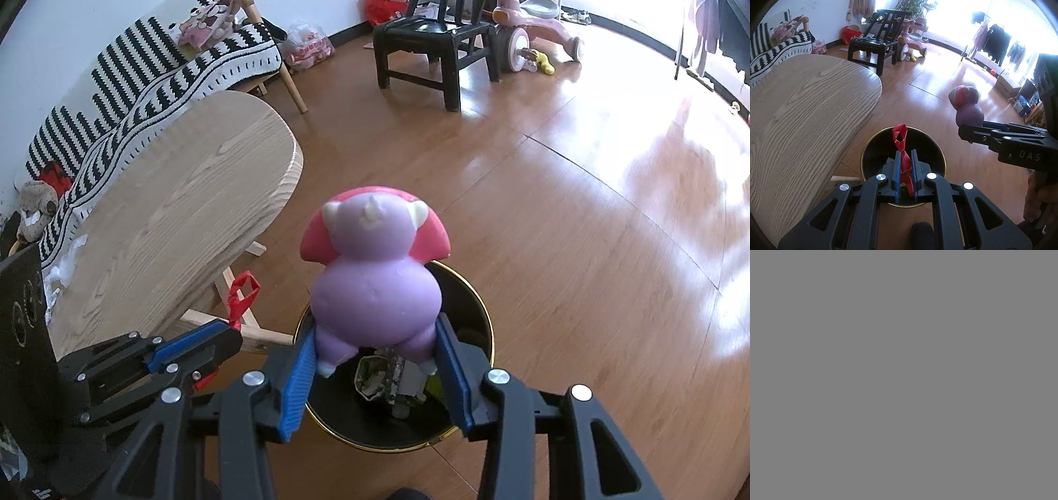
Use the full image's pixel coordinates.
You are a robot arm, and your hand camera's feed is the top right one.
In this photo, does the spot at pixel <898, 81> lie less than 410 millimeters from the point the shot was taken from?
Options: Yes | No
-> No
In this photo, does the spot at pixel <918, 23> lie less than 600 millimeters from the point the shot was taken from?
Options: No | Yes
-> No
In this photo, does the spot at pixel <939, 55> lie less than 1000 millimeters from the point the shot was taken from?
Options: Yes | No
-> No
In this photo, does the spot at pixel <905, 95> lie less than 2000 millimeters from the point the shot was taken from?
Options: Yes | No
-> Yes
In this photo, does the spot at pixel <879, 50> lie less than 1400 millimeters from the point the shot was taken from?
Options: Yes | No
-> Yes
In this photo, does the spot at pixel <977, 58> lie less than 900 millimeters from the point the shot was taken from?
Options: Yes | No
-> No
